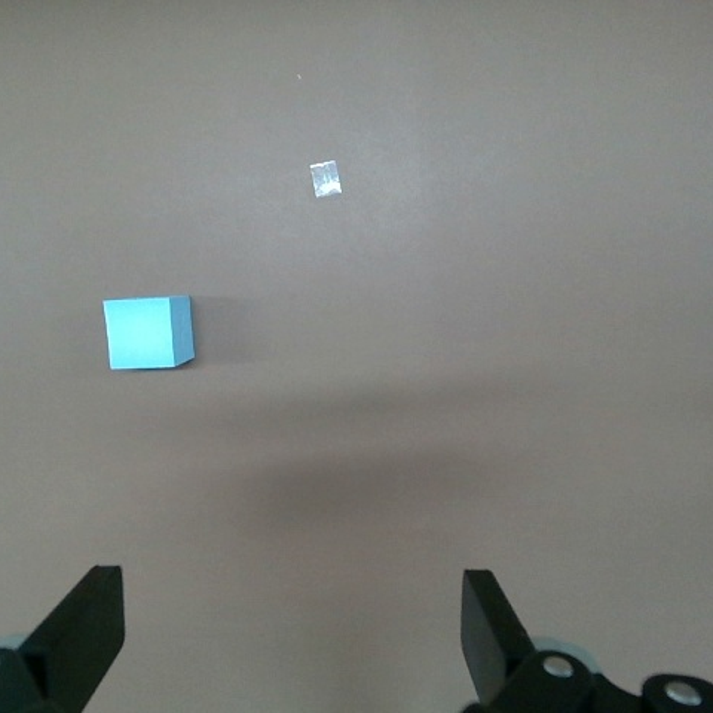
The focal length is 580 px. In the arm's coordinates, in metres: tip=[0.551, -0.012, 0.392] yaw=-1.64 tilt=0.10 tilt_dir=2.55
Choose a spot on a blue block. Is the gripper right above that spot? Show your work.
Blue block: pixel (150, 334)
Where the gripper would land: (342, 353)
Gap right in the picture ≈ -0.162 m
Gap up in the picture ≈ 0.029 m
Picture right, in the arm's axes = (cos(yaw), sin(yaw)) = (cos(-1.64), sin(-1.64)) = (-0.069, -0.998)
Picture up, in the arm's axes = (-sin(yaw), cos(yaw)) = (0.998, -0.069)
Move = gap right × picture right + gap up × picture up = -0.162 × (-0.069, -0.998) + 0.029 × (0.998, -0.069) = (0.040, 0.160) m
Goal = tip + move = (0.551, -0.012) + (0.040, 0.160) = (0.591, 0.148) m
Distance to move = √(0.040² + 0.160²) = 0.165 m
Lined up (within 0.02 m)? 0.165 ≥ 0.02, so no
